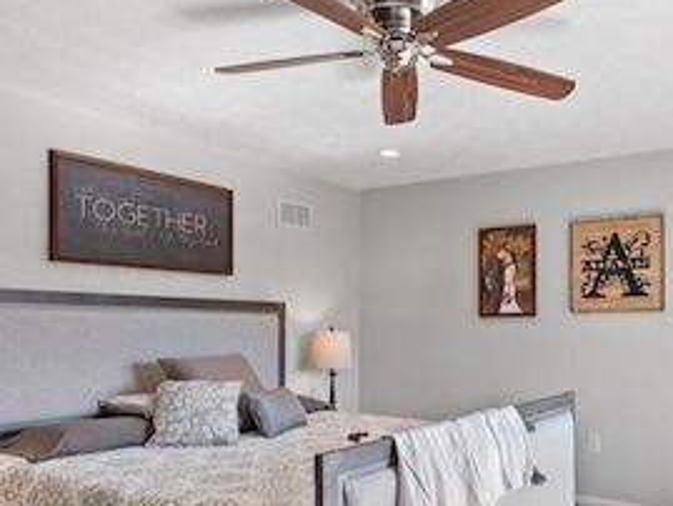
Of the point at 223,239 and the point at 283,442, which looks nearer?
the point at 283,442

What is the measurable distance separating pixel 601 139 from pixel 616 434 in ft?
6.34

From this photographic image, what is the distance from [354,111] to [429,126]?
19.1 inches

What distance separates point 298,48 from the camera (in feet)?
9.40

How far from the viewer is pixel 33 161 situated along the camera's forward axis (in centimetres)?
372

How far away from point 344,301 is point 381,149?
1.52 m

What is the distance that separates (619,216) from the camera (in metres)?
4.24

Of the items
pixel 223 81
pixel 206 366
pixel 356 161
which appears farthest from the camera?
pixel 356 161

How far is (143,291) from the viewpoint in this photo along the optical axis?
409 centimetres

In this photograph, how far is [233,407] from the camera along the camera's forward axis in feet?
11.3

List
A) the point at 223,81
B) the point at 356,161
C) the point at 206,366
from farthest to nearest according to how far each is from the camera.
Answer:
the point at 356,161 → the point at 206,366 → the point at 223,81

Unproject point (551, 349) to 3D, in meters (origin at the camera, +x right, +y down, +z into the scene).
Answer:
(1.54, 0.69, 4.46)

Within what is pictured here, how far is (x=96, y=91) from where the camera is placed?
3.58m

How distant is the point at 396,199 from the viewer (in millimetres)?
5421

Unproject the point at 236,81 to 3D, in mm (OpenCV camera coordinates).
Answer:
(-434, -783, 3315)

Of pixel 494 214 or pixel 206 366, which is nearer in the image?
pixel 206 366

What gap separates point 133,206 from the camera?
4.08 meters

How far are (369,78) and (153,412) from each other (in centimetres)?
197

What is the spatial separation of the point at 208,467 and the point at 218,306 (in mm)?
1746

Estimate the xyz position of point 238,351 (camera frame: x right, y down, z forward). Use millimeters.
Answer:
(-605, 667, 4443)

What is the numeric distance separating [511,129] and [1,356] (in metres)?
2.90

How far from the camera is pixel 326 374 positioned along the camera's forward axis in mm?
5155
